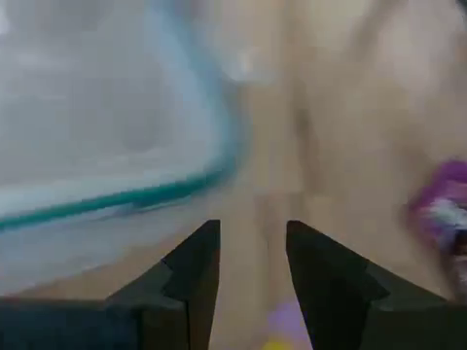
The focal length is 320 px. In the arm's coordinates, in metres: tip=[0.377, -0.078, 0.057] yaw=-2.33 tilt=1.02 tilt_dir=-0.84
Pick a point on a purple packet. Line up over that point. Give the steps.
Purple packet: pixel (455, 219)
Spot straight below the gripper: (227, 295)
Error right in the image ≈ 0.151 m
Error up in the image ≈ 0.053 m
Image right, in the arm's axes = (cos(yaw), sin(yaw)) = (cos(-2.33), sin(-2.33)) = (-0.688, -0.725)
Image up, in the arm's axes = (-sin(yaw), cos(yaw)) = (0.725, -0.688)
Move = error right · image right + error up · image up = 0.151 · (-0.688, -0.725) + 0.053 · (0.725, -0.688) = (-0.065, -0.146) m
Target = tip + move = (0.377, -0.078) + (-0.065, -0.146) = (0.312, -0.224) m
Distance to move = √((-0.065)² + (-0.146)²) = 0.160 m
Lined up before moving (within 0.02 m)? 0.160 ≥ 0.02, so no
